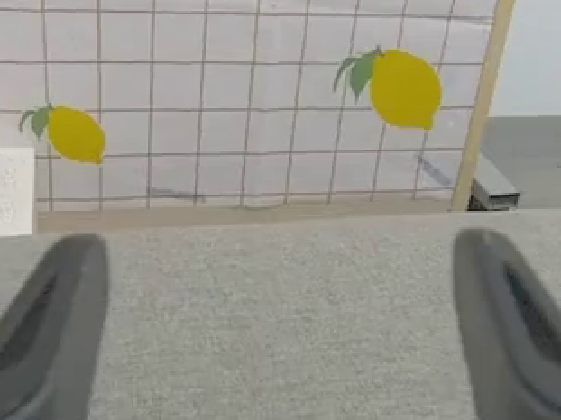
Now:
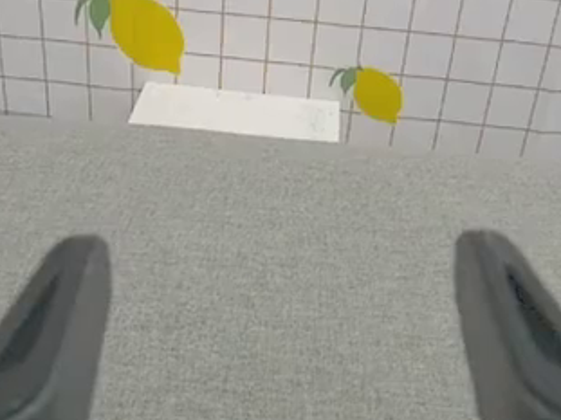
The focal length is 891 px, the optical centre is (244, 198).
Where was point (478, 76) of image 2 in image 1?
[183, 104]
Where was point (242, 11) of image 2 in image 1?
out of view
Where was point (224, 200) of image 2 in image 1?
out of view
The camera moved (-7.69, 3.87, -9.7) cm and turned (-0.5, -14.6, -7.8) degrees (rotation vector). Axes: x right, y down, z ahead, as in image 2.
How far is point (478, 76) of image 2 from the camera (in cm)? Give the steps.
Same point in image 1: (183, 104)
Lens distortion: small
Corrected for the turn = (183, 104) rotated by (0.5, 14.6, 7.8) degrees = (426, 103)
Disparity in x = 426 - 478 = -52 px
Pixels from centre = 426 - 244 = 182 px
Depth = (focal length * move right - pixels from centre * move ahead) / disparity = (891 * (-7.69) - 182 * (-9.7)) / (-52) = (-6851.79 - (-1765.4)) / (-52) = -5086.39 / (-52) = 97.8 cm
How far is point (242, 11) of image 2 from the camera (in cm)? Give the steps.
Same point in image 1: out of view, so can't triangulate
Estimated depth ~ 94.5 cm
